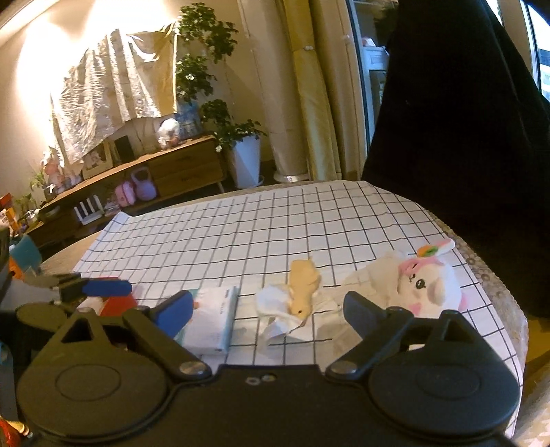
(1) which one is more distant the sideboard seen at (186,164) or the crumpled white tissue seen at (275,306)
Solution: the sideboard
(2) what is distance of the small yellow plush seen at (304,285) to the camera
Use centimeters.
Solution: approx. 33.9 centimeters
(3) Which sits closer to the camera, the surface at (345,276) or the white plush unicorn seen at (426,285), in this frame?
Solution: the white plush unicorn seen at (426,285)
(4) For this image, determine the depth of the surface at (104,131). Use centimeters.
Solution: approx. 144.1 centimeters
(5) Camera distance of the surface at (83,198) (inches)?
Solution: approx. 59.5 inches
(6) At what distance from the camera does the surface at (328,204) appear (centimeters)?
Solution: approx. 55.2 centimeters
